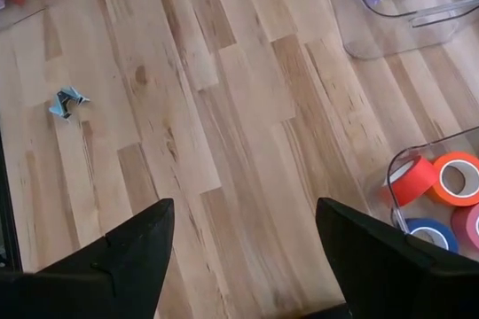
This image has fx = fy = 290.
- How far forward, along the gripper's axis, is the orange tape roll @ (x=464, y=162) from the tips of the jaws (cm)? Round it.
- Roughly 21 centimetres.
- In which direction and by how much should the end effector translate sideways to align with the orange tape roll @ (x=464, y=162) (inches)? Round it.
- From here, 10 inches to the right.
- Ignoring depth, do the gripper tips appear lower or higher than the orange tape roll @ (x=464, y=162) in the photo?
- The gripper tips are lower in the photo.
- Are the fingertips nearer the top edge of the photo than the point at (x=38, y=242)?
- Yes.
